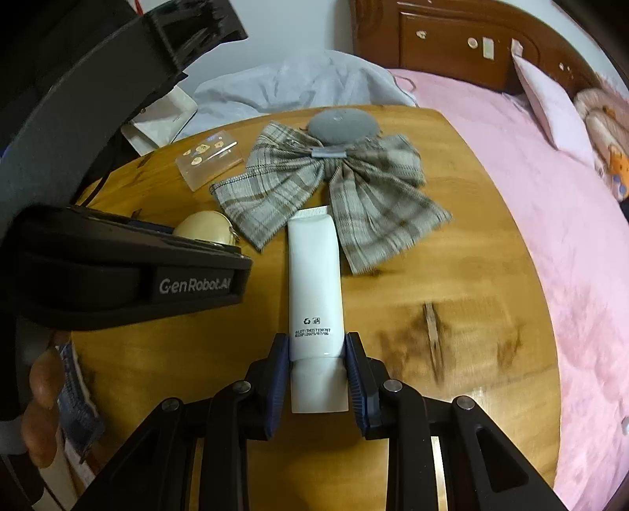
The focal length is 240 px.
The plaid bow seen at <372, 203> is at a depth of 14.8 cm.
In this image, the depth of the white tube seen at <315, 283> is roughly 12.5 cm.
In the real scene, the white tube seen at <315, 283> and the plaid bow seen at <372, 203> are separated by 6.5 cm, point to point.
